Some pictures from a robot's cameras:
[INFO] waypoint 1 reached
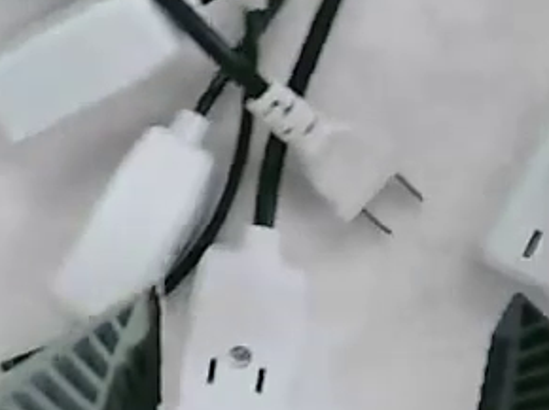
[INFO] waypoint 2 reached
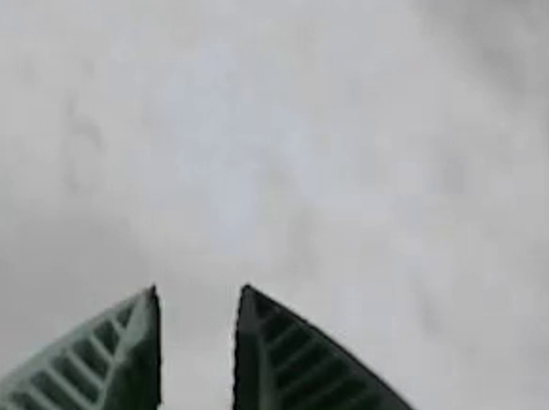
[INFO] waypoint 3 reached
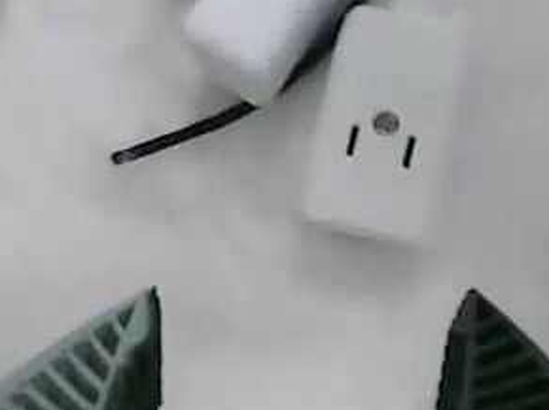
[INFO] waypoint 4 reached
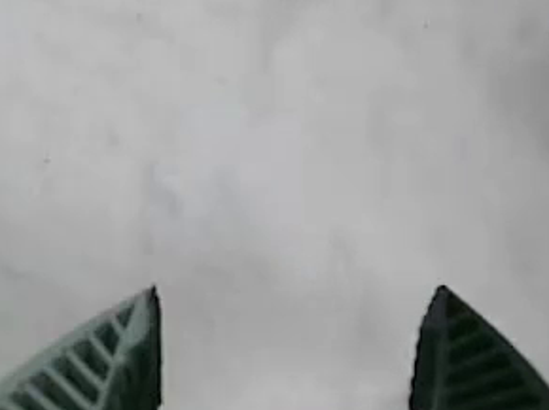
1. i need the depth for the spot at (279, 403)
Approximately 163mm.
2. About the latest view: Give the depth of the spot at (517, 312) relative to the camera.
Around 160mm.
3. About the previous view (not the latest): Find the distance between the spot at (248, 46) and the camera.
I'd estimate 175mm.
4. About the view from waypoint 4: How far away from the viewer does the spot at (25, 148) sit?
The camera is 175mm from the spot at (25, 148).
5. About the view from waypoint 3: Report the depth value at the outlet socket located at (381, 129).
The outlet socket located at (381, 129) sits about 181mm away.
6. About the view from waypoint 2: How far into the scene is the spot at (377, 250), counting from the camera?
Close to 158mm.
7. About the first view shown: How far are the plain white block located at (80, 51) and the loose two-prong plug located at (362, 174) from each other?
Looks like 69mm.
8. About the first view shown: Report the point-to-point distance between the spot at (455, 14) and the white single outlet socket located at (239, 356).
That's roughly 95mm.
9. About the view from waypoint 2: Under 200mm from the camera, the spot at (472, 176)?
Yes.
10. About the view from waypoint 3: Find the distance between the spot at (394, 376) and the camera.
About 202mm.
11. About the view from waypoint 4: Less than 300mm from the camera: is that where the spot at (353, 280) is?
Yes.
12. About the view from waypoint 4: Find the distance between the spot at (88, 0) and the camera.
It's 177mm away.
